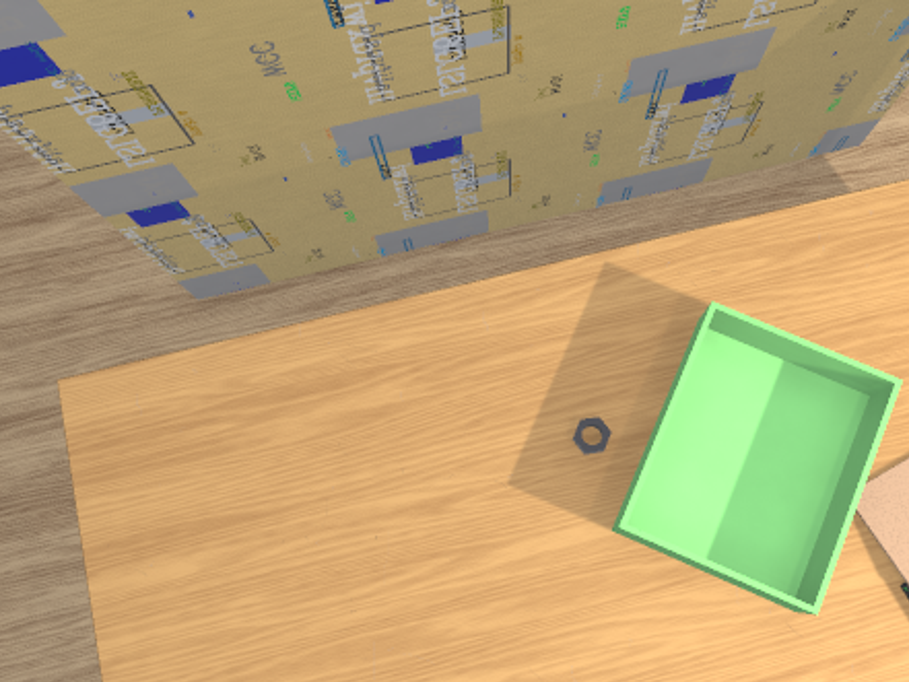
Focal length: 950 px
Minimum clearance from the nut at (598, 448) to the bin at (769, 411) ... 3.6 centimeters
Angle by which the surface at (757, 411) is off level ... 0 deg
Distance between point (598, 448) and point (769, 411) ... 17.3 centimeters
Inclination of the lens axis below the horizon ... 76 deg
